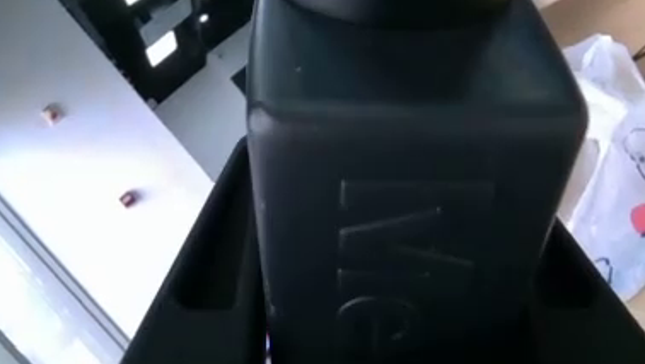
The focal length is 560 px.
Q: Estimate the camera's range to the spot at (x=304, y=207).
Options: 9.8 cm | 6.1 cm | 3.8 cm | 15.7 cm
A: 6.1 cm
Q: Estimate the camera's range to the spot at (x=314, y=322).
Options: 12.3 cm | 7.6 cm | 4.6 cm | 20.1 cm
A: 7.6 cm
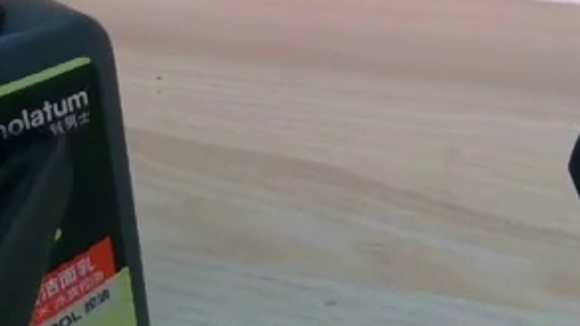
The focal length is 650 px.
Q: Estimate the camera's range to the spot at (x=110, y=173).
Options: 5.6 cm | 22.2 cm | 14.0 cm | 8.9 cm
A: 14.0 cm
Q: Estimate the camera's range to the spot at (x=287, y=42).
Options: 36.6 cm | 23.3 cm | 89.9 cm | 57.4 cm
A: 36.6 cm
